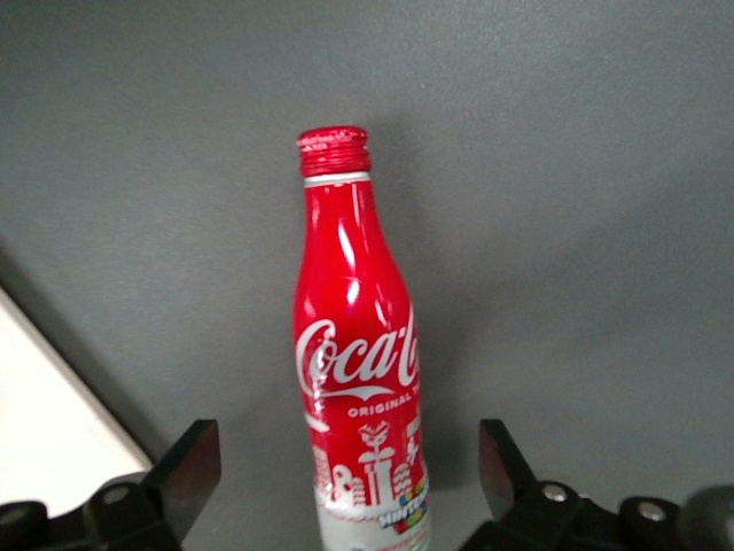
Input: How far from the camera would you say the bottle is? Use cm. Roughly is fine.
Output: 16
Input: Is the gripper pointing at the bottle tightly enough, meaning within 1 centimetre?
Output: No
